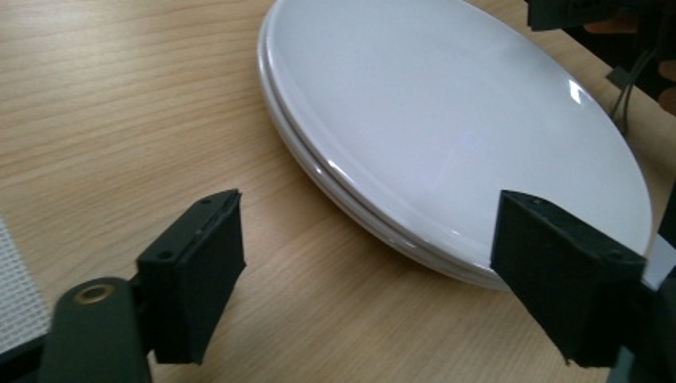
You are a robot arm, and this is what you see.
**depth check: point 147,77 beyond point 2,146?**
yes

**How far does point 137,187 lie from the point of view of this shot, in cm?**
11.9 centimetres

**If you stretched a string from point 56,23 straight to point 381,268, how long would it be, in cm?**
17.1 centimetres

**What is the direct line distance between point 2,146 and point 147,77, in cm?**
5.6 centimetres

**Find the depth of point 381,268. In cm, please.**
13.4 centimetres

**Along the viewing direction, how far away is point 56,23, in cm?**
14.7 centimetres

